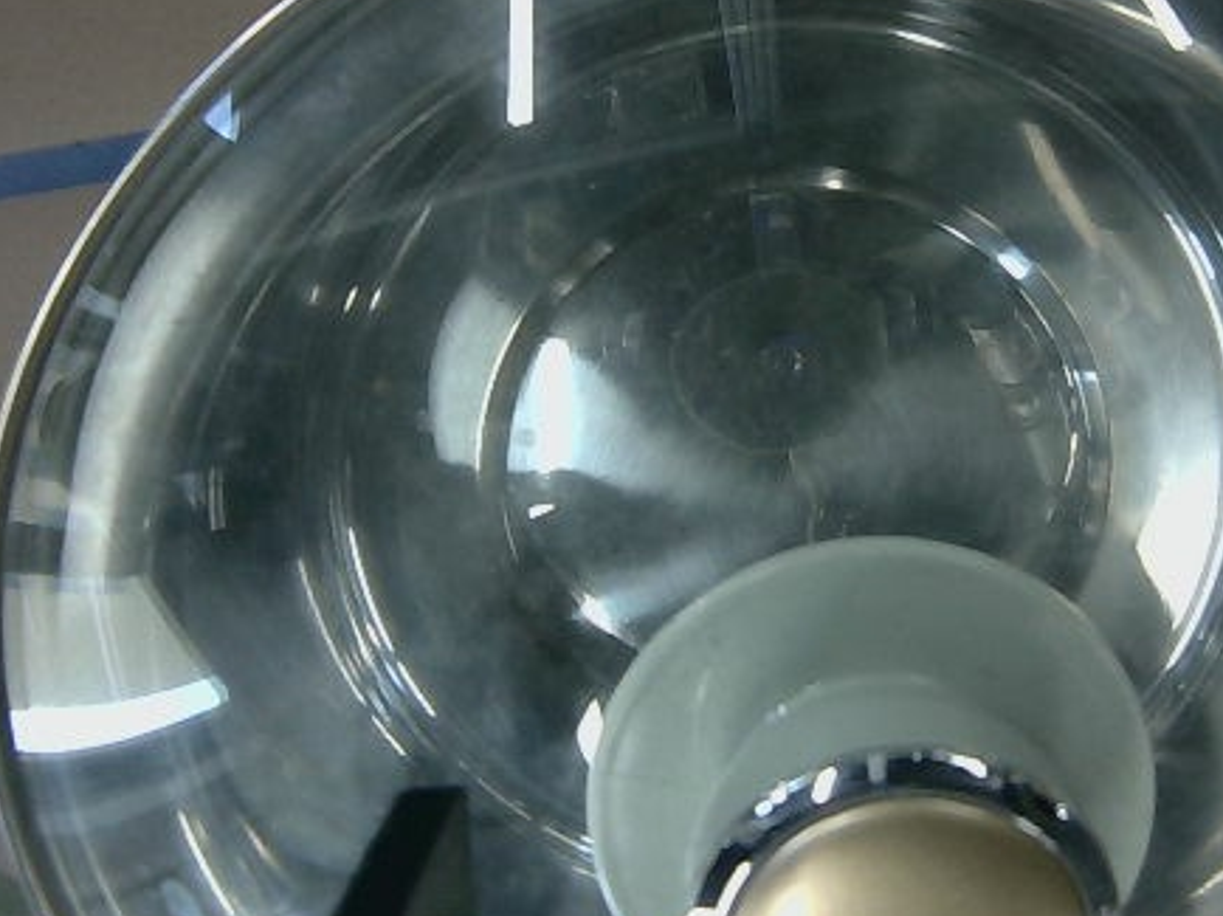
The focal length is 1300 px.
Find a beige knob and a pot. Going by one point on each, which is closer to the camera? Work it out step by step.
Beige knob: pixel (900, 900), depth ≈ 13.3 cm
Pot: pixel (762, 176), depth ≈ 26.0 cm
Comparison: 13.3 < 26.0
Closer: beige knob
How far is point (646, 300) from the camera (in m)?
0.275
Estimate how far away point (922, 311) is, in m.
0.278
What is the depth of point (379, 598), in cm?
25.4
